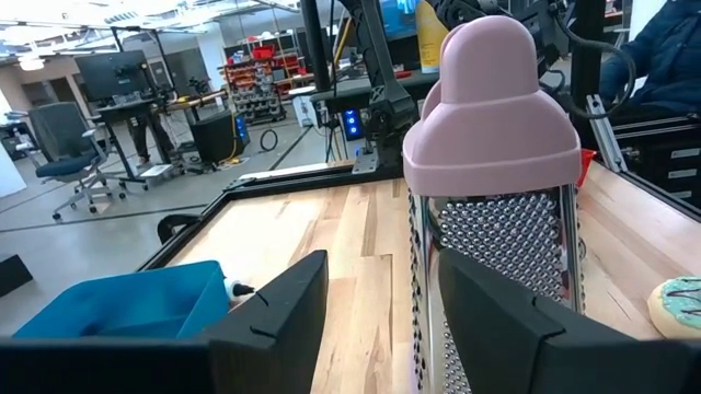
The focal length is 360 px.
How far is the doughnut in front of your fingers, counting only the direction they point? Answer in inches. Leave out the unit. 5.6
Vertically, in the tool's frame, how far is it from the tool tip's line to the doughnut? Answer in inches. 4.5 down
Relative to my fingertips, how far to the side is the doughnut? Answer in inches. 9.8 right
